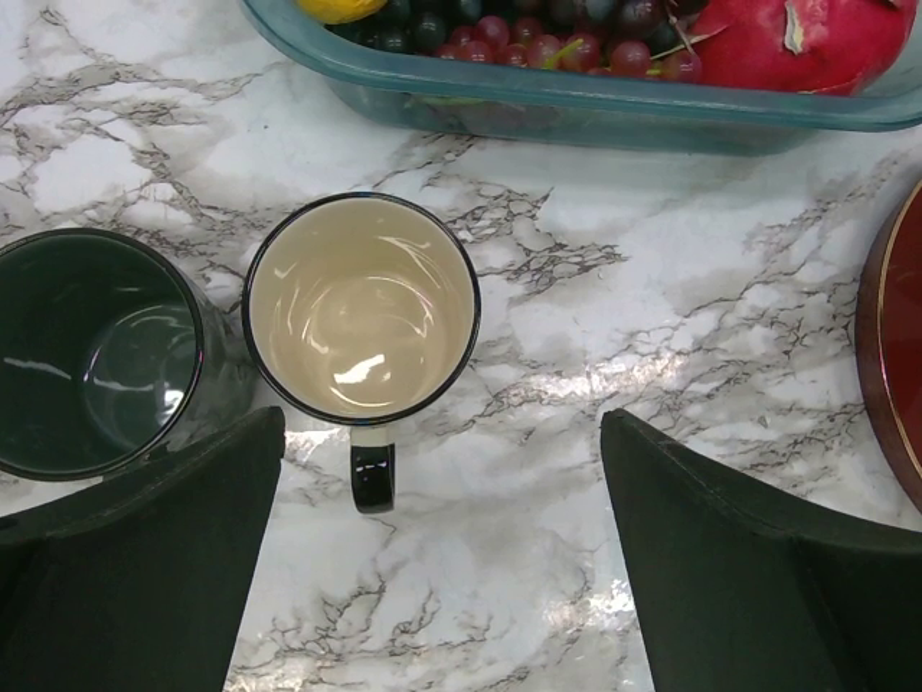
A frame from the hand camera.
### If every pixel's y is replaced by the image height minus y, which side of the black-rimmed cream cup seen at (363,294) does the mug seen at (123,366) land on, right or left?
left

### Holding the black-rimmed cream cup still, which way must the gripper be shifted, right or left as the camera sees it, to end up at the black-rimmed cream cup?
left

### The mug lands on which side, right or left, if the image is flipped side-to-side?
right

